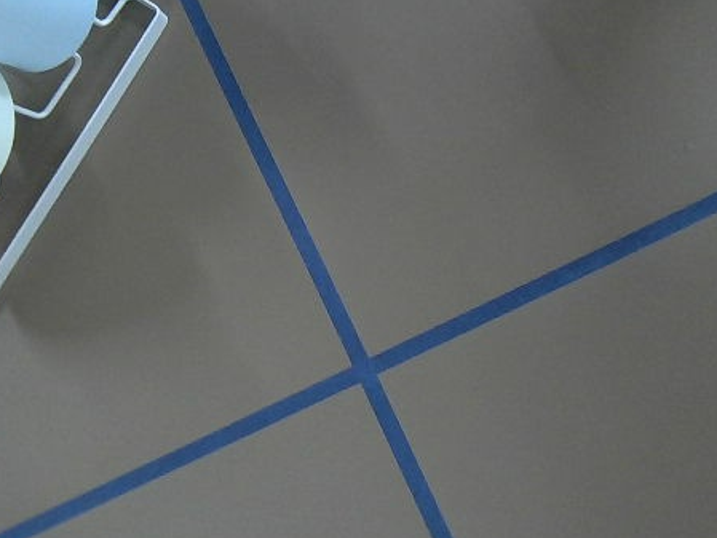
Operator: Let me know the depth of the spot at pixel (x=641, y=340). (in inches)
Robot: Depth: 15.4 in.
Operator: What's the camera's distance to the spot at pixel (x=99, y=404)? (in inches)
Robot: About 16.8 in from the camera.
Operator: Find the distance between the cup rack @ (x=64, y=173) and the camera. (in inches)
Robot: About 17.2 in from the camera.
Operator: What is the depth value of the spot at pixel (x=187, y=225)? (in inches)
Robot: Estimated at 16.8 in.
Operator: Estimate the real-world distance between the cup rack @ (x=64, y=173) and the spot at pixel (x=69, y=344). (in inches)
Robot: Looks like 4.0 in.
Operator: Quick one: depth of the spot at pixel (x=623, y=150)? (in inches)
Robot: The camera is 15.7 in from the spot at pixel (x=623, y=150).
